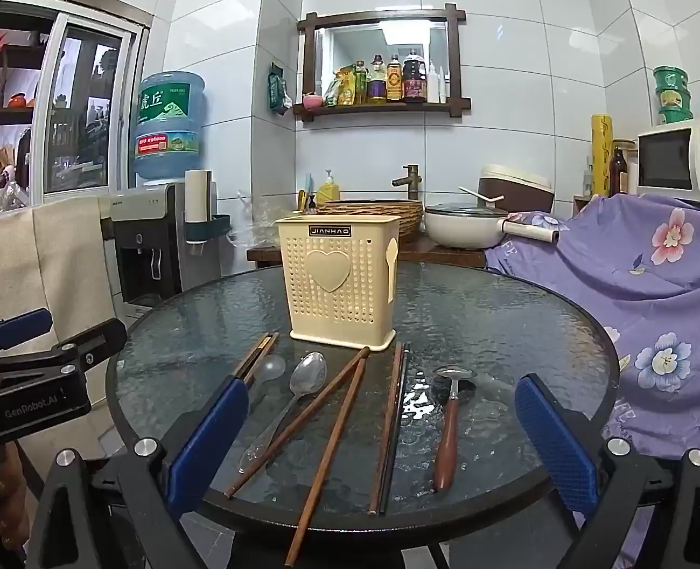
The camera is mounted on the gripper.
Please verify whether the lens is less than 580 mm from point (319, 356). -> Yep.
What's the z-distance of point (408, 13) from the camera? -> 1104 mm.
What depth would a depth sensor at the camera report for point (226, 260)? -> 1224 mm.
